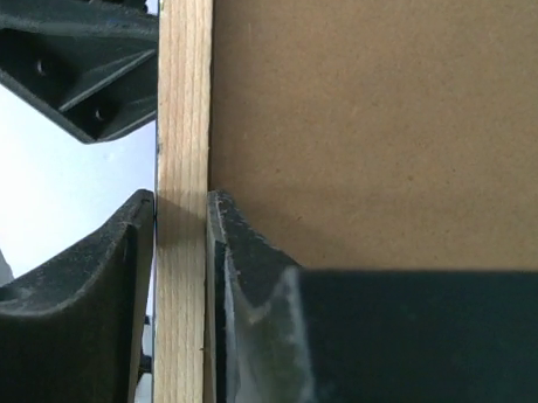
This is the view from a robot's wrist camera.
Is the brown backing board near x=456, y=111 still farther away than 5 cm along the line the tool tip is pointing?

No

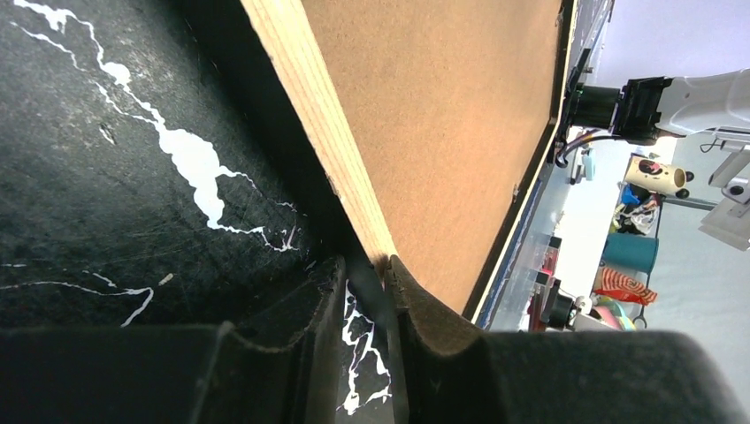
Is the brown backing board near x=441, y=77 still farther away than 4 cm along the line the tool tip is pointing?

Yes

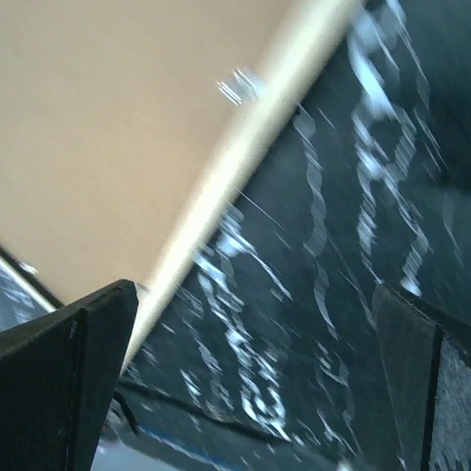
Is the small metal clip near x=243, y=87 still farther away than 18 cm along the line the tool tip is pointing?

No

